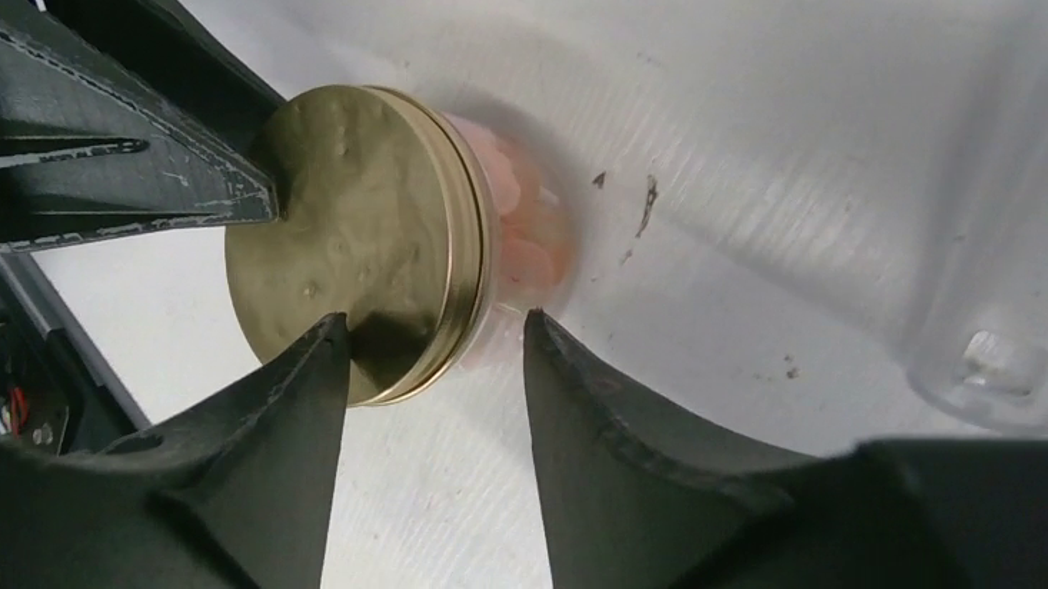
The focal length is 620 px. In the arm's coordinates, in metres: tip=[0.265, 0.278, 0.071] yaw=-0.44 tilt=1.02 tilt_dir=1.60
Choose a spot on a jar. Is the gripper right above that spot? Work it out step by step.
Jar: at (418, 242)
Going straight down, the gripper lands at: (437, 325)
Error right in the picture: about 0.003 m
Error up in the picture: about 0.020 m
Picture right, in the arm's axes = (cos(yaw), sin(yaw)) = (cos(-0.44), sin(-0.44)) = (0.905, -0.426)
Picture up, in the arm's axes = (-sin(yaw), cos(yaw)) = (0.426, 0.905)
Move = error right * picture right + error up * picture up = 0.003 * (0.905, -0.426) + 0.020 * (0.426, 0.905) = (0.011, 0.017) m
Target = tip + move = (0.265, 0.278) + (0.011, 0.017) = (0.276, 0.295) m
Distance to move = sqrt(0.011^2 + 0.017^2) = 0.02025 m
Lined up (within 0.02 m)? 0.02025 >= 0.02, so no
